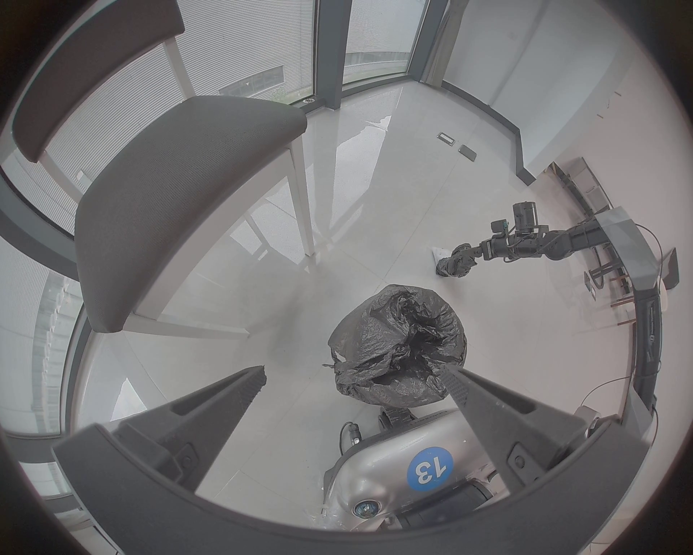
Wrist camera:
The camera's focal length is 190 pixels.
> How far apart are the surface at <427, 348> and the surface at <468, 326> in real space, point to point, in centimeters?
About 36.1 centimeters, straight-line.
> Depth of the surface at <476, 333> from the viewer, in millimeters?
Maybe 585 millimeters.
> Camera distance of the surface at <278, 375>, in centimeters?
The surface at <278, 375> sits about 48.7 centimeters away.
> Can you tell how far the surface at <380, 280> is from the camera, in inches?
About 24.0 inches.
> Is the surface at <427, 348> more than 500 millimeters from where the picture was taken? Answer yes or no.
no
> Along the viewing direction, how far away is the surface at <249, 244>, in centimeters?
It's about 59.6 centimeters away.
